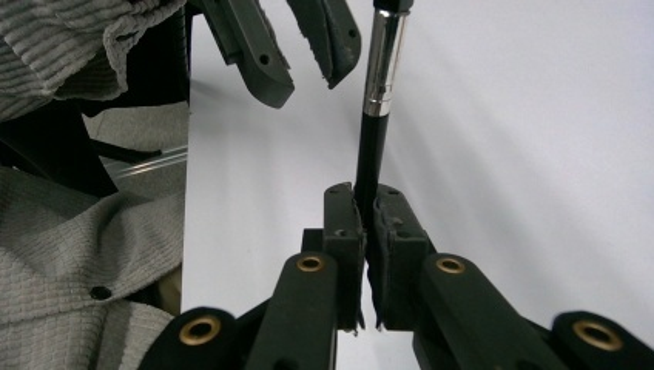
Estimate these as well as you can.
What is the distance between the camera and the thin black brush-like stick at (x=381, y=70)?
7.3 centimetres
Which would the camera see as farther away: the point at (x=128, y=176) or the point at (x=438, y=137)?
the point at (x=128, y=176)
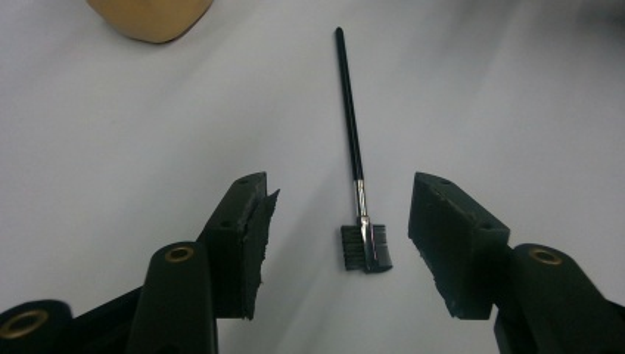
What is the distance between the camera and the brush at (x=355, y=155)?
18.3 centimetres
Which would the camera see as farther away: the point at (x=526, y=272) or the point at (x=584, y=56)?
the point at (x=584, y=56)
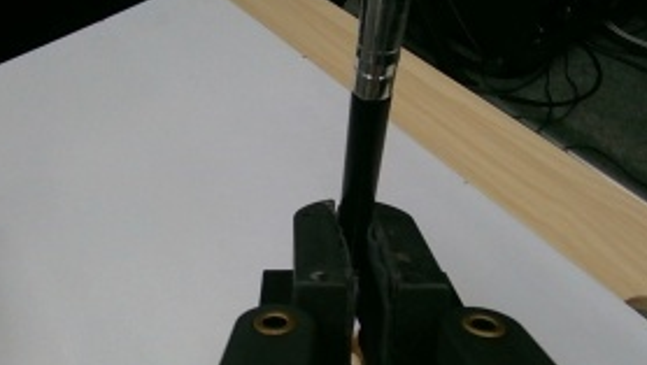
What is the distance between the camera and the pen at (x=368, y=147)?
8.8 centimetres
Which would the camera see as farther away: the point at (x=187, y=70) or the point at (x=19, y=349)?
the point at (x=187, y=70)
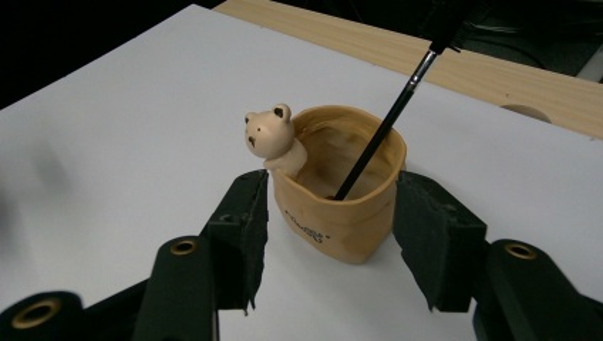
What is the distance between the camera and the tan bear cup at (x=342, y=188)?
19.1 centimetres
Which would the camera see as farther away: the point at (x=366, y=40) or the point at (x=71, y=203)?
the point at (x=366, y=40)
